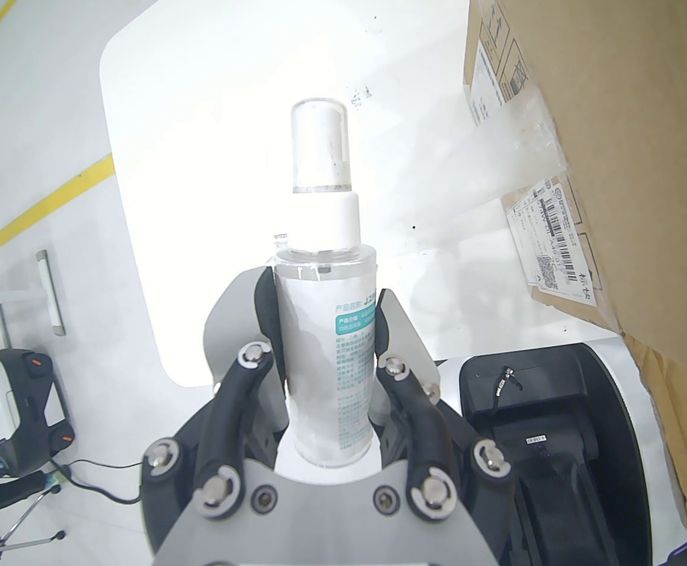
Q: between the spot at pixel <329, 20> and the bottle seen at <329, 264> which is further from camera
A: the spot at pixel <329, 20>
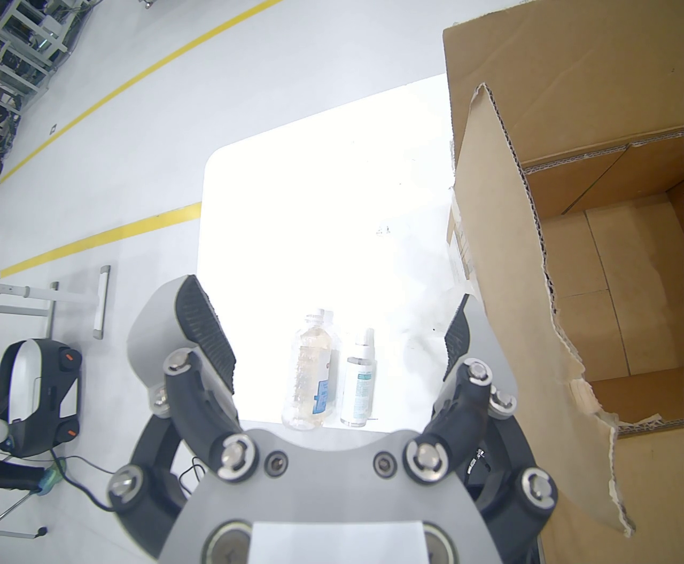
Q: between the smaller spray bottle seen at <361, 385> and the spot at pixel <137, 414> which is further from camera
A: the spot at pixel <137, 414>
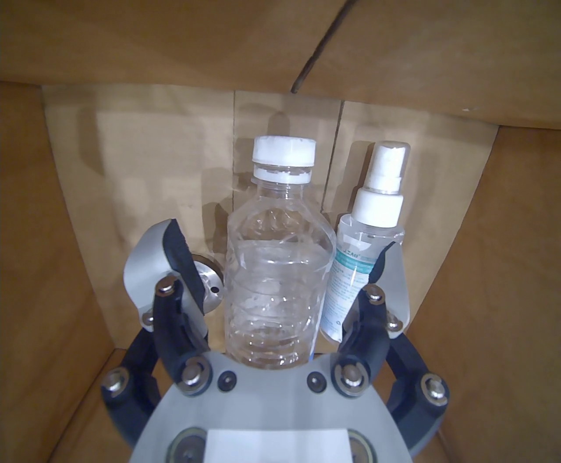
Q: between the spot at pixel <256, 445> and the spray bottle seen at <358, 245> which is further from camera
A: the spray bottle seen at <358, 245>
